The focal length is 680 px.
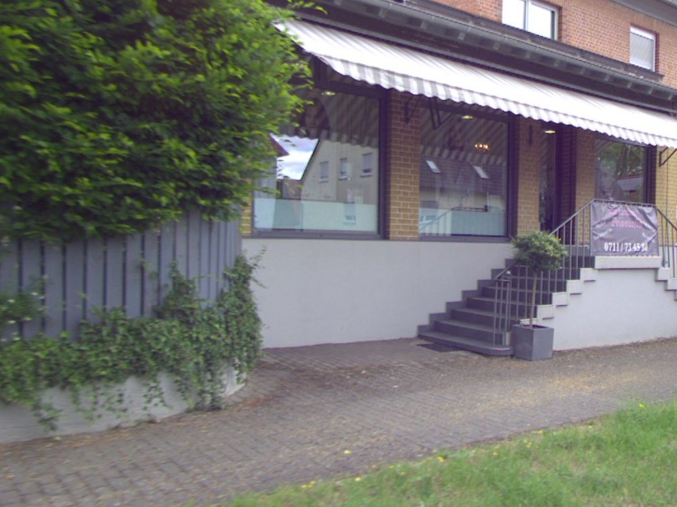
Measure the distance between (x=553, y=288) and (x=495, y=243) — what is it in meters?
1.55

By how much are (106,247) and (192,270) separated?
67 centimetres

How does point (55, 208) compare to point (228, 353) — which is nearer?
point (55, 208)

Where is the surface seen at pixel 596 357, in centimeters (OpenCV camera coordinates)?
(337, 131, 843)

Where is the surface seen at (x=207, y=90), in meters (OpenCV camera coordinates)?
(-0.93, -1.15, 5.22)

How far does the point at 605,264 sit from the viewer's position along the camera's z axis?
31.8 ft

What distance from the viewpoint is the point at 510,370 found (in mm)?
7419

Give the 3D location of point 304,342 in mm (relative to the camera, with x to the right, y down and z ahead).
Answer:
(-396, 1099, 8859)

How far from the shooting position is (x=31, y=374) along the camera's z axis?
483 cm

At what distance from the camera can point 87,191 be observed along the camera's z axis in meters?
4.86

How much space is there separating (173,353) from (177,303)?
14.4 inches

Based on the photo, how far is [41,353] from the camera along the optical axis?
4.88 metres

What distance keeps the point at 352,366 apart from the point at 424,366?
0.83 m

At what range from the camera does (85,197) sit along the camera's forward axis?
491cm

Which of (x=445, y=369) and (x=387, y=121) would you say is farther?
(x=387, y=121)

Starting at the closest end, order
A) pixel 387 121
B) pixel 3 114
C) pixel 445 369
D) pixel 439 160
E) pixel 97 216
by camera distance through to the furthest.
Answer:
pixel 3 114 < pixel 97 216 < pixel 445 369 < pixel 387 121 < pixel 439 160

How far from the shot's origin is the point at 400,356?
8.06m

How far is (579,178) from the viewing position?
11573 millimetres

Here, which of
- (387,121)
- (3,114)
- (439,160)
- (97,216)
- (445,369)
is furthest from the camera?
(439,160)

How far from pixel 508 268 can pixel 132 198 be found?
5045 mm

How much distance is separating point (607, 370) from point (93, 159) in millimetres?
5774

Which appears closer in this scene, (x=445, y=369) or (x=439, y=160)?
(x=445, y=369)

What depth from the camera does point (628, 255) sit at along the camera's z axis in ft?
32.6
